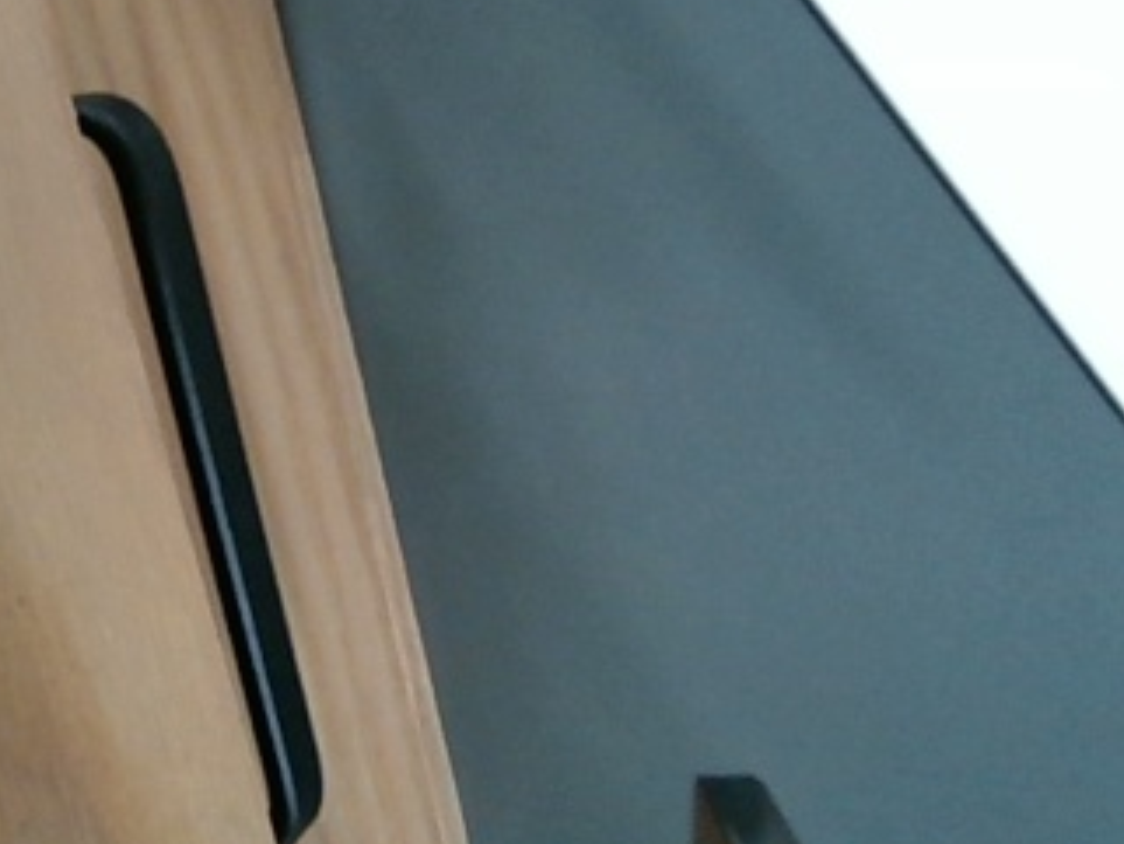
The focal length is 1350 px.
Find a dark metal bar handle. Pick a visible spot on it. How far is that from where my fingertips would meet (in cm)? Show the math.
Where the fingertips would meet: at (282, 801), depth: about 15.5 cm
Dark metal bar handle: at (120, 127), depth: about 26.2 cm
Forward = object depth - fingertip depth = 26.2 - 15.5 = 10.7 cm
Right of the fingertips: about -3.8 cm
Down from the fingertips: about -9.4 cm
Distance = sqrt(forward^2 + right^2 + down^2) = sqrt(10.7^2 + (-3.8)^2 + (-9.4)^2) = 14.7 cm
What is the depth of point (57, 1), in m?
0.29
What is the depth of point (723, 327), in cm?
35.4
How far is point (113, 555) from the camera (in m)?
0.21
